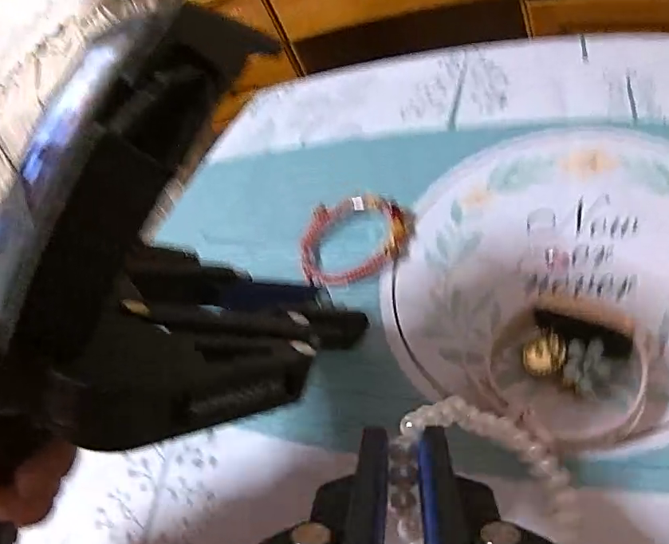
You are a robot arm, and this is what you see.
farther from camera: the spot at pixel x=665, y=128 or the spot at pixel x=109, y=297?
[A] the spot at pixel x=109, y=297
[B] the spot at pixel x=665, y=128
[B]
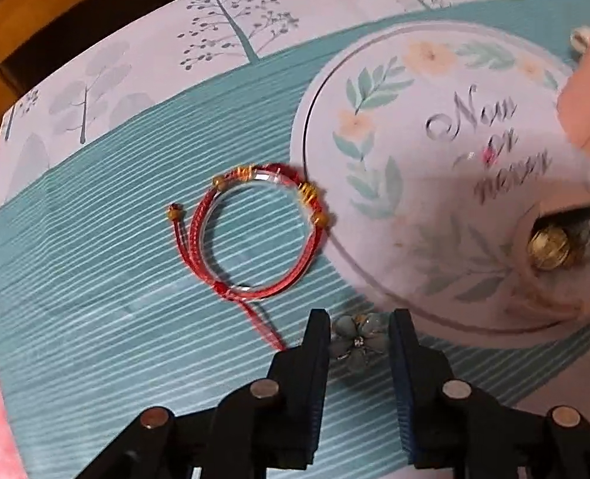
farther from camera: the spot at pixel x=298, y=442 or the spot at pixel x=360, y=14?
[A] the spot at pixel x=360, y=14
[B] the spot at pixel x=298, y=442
[A]
